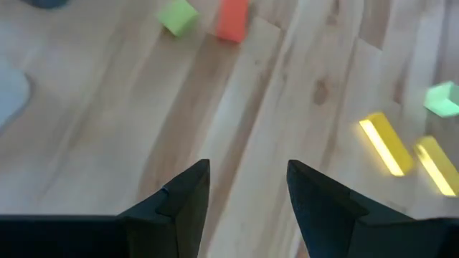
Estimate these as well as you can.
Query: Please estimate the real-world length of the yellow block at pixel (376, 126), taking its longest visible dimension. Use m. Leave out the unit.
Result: 0.078
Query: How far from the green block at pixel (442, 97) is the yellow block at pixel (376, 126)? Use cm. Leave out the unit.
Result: 10.7
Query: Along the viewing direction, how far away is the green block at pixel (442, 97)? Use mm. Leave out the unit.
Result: 295
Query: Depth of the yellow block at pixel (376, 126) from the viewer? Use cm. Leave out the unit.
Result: 27.4
